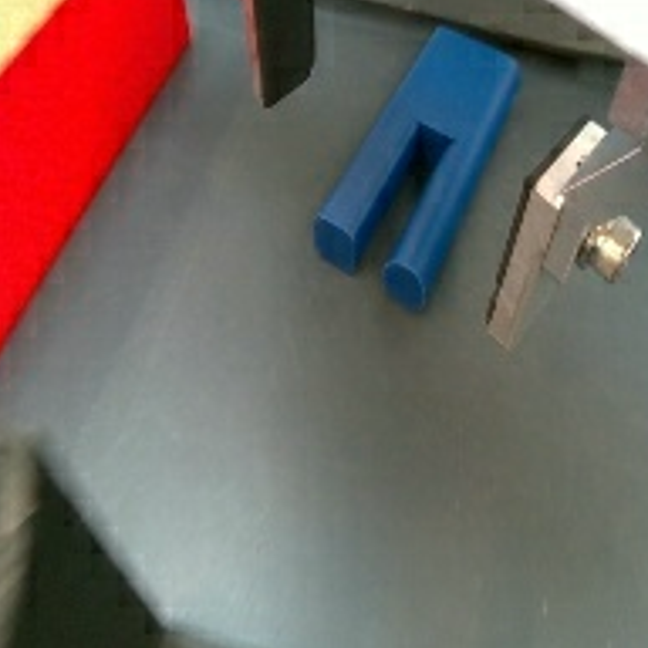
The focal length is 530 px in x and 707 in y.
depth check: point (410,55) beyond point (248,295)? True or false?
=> True.
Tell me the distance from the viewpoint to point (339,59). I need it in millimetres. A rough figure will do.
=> 229 millimeters.
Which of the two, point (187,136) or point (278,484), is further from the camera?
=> Point (187,136).
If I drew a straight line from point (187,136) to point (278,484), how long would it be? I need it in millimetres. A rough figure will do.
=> 114 millimeters.
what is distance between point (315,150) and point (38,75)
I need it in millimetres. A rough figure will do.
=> 93 millimeters.
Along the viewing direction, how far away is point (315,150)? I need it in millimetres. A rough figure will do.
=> 202 millimeters.
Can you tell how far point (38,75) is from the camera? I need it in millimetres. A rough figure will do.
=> 154 millimeters.
